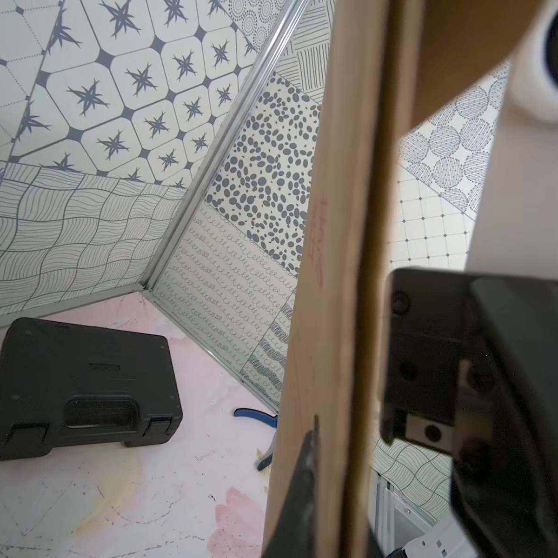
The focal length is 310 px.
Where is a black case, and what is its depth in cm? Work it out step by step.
Pixel: (85, 384)
Opposite edges: (67, 324), (80, 444)
Span in pixels = sqrt((80 - 67)**2 + (444 - 324)**2) = 121 px
True span ~ 18.3 cm
Distance = focal length * true span / span in pixels = 310 * 18.3 / 121 = 46.9 cm
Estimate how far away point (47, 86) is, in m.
0.400
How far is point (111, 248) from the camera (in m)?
0.676
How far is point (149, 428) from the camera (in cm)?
47.8
